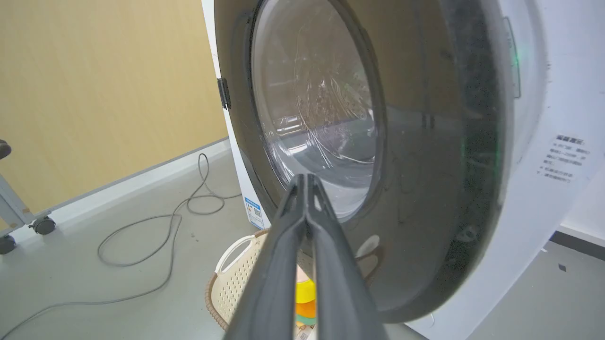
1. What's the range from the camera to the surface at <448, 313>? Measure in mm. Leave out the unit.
415
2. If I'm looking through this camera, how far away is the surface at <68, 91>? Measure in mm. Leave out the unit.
723
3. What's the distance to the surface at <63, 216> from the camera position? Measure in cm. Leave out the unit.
82.2
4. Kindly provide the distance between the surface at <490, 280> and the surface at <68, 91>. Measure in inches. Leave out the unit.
47.1
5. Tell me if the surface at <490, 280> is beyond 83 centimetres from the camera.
No.
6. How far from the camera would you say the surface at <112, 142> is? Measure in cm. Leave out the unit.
86.8
